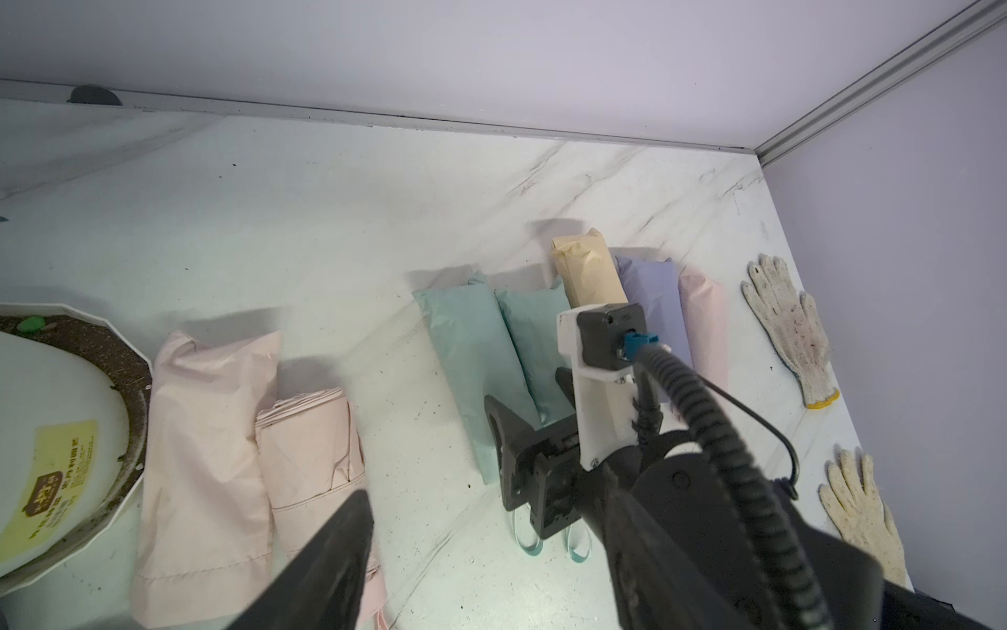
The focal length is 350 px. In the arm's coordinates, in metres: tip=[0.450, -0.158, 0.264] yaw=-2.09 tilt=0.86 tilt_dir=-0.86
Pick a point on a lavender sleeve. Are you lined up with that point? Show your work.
Lavender sleeve: at (651, 294)
Going straight down, the gripper lands at: (396, 462)
Error right in the picture ≈ 0.272 m
Error up in the picture ≈ 0.168 m
Picture right, in the arm's axes = (cos(yaw), sin(yaw)) = (cos(-2.09), sin(-2.09)) = (-0.496, -0.868)
Picture up, in the arm's axes = (-sin(yaw), cos(yaw)) = (0.868, -0.496)
Move = error right × picture right + error up × picture up = 0.272 × (-0.496, -0.868) + 0.168 × (0.868, -0.496) = (0.011, -0.319) m
New position = tip + move = (0.450, -0.158) + (0.011, -0.319) = (0.461, -0.477) m
Distance to move = √(0.011² + (-0.319)²) = 0.319 m
Lined up (within 0.02 m)? 0.319 ≥ 0.02, so no
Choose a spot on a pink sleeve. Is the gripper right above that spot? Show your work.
Pink sleeve: at (703, 316)
Going straight down, the gripper lands at: (396, 462)
Error right in the picture ≈ 0.343 m
Error up in the picture ≈ 0.149 m
Picture right, in the arm's axes = (cos(yaw), sin(yaw)) = (cos(-2.09), sin(-2.09)) = (-0.496, -0.868)
Picture up, in the arm's axes = (-sin(yaw), cos(yaw)) = (0.868, -0.496)
Move = error right × picture right + error up × picture up = 0.343 × (-0.496, -0.868) + 0.149 × (0.868, -0.496) = (-0.041, -0.372) m
New position = tip + move = (0.450, -0.158) + (-0.041, -0.372) = (0.409, -0.530) m
Distance to move = √((-0.041)² + (-0.372)²) = 0.374 m
Lined up (within 0.02 m)? 0.374 ≥ 0.02, so no
